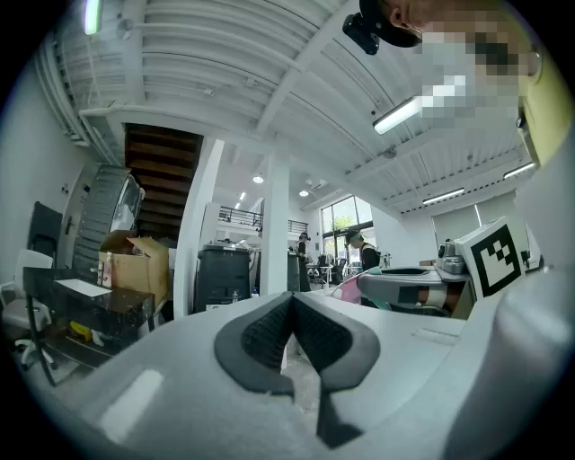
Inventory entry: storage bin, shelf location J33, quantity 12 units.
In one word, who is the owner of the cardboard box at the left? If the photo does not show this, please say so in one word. Unknown
The spot at pixel <179, 293> or the spot at <348, 288>, which one's closer? The closer one is the spot at <348, 288>.
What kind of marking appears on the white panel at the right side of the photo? A black-and-white square fiducial marker
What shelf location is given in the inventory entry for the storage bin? The shelf location given is J33.
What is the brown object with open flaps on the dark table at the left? A cardboard box
